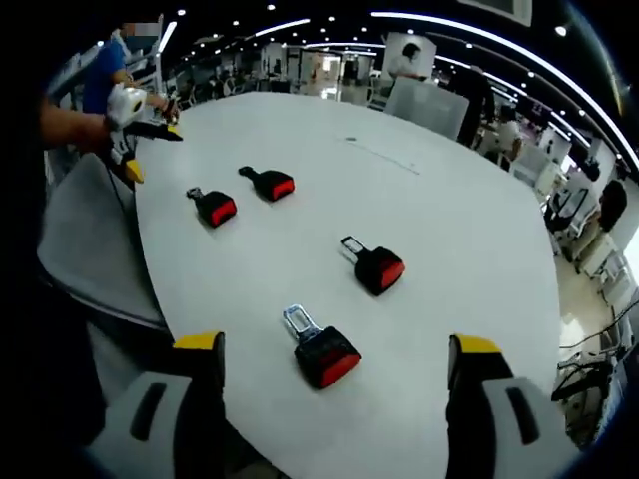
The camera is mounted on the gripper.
I need the depth offset of the surface at (x=458, y=189) relative to the surface at (x=349, y=298), please. [inches]
=> 7.5 inches
Which lies at the greater depth: the surface at (x=173, y=246) or the surface at (x=280, y=305)?
=> the surface at (x=173, y=246)
Report the depth value at the surface at (x=418, y=306). [inches]
=> 8.7 inches
Looking at this photo, is the surface at (x=303, y=393) or the surface at (x=378, y=249) farther from where the picture was taken?
=> the surface at (x=378, y=249)
I need the actual distance from the surface at (x=418, y=306) to the surface at (x=458, y=189), not the on-screen one. [inches]
=> 13.7 inches
Between the surface at (x=303, y=393) and the surface at (x=378, y=249), how far is it, in inches?
=> 6.9 inches
how far away is the surface at (x=280, y=305) from the surface at (x=349, y=298)
[inches]
=> 3.0 inches
